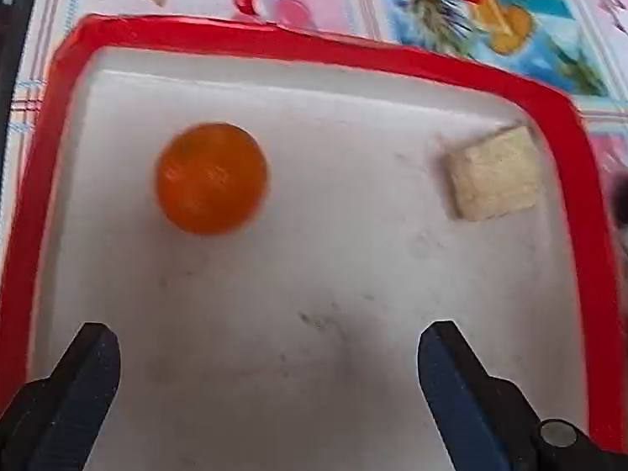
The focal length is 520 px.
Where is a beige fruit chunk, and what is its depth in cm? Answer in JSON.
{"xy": [491, 173], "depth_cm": 16.8}
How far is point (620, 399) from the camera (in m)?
0.14
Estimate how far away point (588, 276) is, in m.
0.17
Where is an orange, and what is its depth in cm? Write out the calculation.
Location: (212, 177)
Edge pixels: (154, 179), (268, 179)
Size in the image = 268 − 154 = 114 px
Physical size ≈ 3.4 cm
Depth = focal length × physical size / size in the image = 520 × 3.4 / 114 = 15.5 cm
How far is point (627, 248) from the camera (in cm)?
20.1
